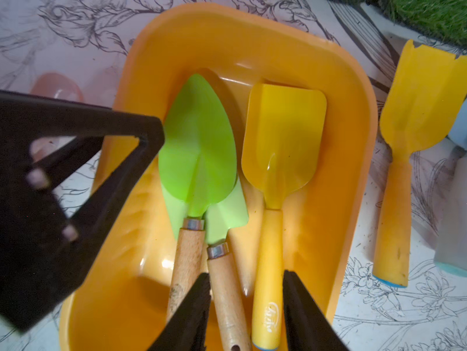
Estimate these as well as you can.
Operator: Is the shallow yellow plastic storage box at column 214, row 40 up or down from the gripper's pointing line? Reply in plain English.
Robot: The gripper should go up.
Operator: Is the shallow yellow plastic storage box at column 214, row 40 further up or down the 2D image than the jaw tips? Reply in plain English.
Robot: In the 2D image, the shallow yellow plastic storage box at column 214, row 40 appears further up.
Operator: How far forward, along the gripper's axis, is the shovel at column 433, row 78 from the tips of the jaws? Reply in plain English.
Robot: The shovel at column 433, row 78 is 139 millimeters ahead.
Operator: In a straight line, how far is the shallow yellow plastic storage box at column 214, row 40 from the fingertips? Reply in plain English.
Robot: 151 millimeters away.
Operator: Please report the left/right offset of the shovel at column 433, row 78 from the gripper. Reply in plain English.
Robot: Close to 173 millimeters to the right.
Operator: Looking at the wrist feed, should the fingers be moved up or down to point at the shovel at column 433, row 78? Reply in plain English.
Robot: Shift up.
